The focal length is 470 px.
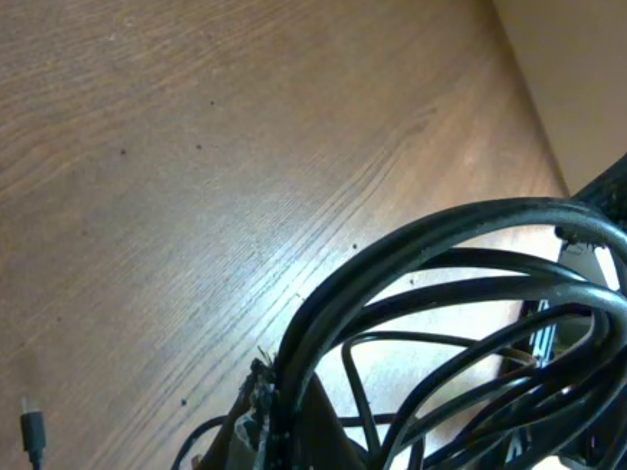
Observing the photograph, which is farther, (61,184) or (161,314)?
(161,314)

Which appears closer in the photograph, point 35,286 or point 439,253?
point 439,253

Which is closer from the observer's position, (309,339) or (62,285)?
(309,339)

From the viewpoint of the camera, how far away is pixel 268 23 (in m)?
0.389

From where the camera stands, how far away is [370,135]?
0.470 metres

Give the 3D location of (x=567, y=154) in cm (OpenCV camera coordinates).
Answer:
(47.9, -15.3, 89.8)

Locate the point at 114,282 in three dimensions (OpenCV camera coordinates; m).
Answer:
(-0.114, 0.027, 0.262)

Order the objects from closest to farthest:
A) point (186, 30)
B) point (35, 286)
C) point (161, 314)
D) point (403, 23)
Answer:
point (35, 286) < point (161, 314) < point (186, 30) < point (403, 23)

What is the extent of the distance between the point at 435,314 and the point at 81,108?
389 millimetres

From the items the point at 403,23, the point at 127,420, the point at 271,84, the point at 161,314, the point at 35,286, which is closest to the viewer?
the point at 35,286

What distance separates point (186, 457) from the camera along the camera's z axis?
0.277m

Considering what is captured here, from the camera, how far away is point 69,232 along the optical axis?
0.815 feet

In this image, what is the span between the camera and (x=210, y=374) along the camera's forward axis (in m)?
0.298

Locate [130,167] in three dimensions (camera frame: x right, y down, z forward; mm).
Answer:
(-112, -41, 280)

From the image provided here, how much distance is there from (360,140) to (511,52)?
1.709 feet

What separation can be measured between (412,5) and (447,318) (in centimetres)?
38.4

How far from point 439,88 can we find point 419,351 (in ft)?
1.094

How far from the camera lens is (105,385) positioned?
250 mm

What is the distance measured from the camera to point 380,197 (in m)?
0.465

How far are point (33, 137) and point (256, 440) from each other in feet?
0.790

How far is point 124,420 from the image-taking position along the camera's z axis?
0.254 metres

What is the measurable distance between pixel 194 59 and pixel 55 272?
0.177 m

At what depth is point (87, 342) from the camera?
246mm
